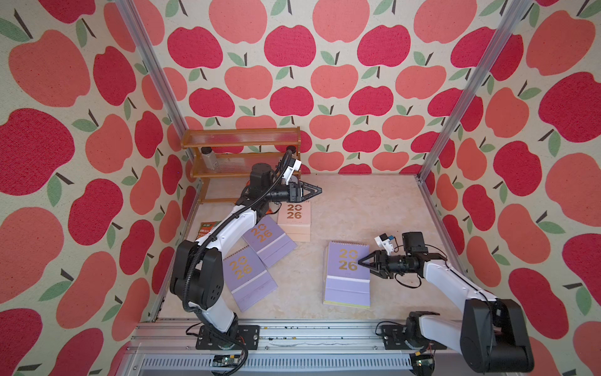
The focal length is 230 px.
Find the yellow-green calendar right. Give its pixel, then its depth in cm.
(325, 302), 79.6 cm
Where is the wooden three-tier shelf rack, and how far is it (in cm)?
(223, 160), 118.8 cm
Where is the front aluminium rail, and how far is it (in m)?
(350, 344), 0.747 m
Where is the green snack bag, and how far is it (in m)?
(205, 227), 1.004 m
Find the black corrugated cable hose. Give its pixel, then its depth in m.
(271, 189), 0.614 m
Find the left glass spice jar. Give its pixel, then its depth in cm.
(208, 154), 98.5 cm
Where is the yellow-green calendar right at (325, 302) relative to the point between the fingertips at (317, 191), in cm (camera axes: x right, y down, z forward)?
2.8, 38.3, 3.4
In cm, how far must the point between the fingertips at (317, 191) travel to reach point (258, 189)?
20.2
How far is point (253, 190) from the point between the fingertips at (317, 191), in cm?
21.3
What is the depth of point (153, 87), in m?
0.87
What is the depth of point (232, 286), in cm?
85.6
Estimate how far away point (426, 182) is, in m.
1.26
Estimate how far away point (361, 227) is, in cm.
103.4
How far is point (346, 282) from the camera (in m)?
0.80
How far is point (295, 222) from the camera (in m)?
1.03
